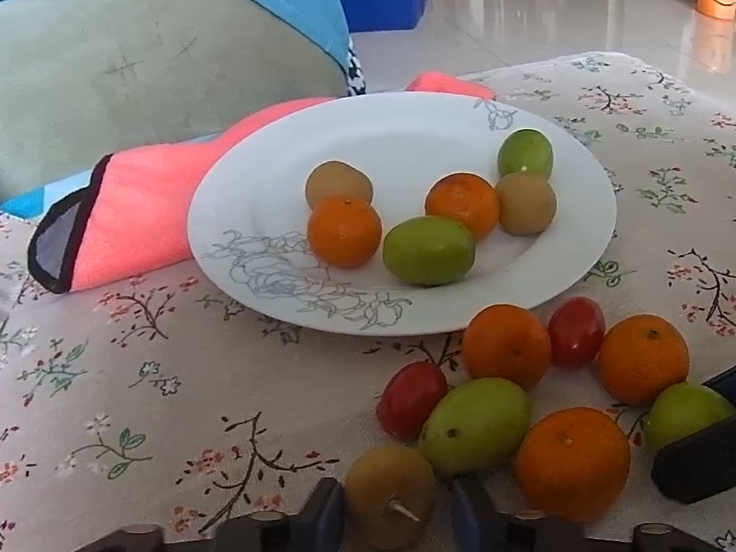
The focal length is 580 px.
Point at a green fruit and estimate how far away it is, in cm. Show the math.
Position in the image: (478, 426)
Edge pixels: (445, 476), (508, 380)
Size in pixels = √((508 - 445)² + (476 - 380)²) = 115 px
True size ≈ 3.5 cm
Distance = focal length · true size / size in pixels = 580 · 3.5 / 115 = 17.7 cm
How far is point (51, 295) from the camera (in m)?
0.273
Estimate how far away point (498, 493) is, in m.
0.168
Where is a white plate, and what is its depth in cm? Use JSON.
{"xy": [248, 208], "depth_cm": 27.0}
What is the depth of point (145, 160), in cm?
29.5
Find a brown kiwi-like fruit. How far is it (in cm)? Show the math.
Position in the image: (391, 482)
Edge pixels: (386, 444), (396, 550)
Size in pixels = √((396 - 386)² + (550 - 444)²) = 106 px
True size ≈ 2.9 cm
Distance = focal length · true size / size in pixels = 580 · 2.9 / 106 = 15.9 cm
